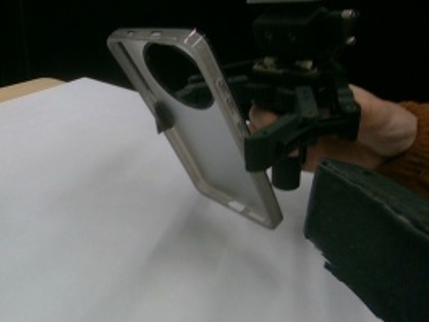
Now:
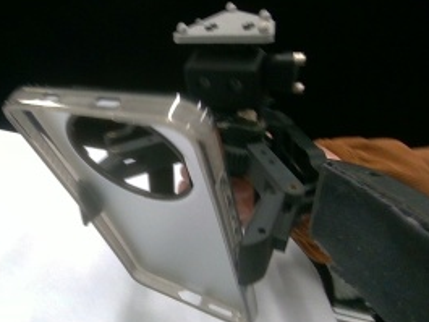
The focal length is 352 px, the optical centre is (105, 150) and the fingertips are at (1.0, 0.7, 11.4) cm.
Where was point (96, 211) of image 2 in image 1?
[168, 126]
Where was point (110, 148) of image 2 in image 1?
[190, 84]
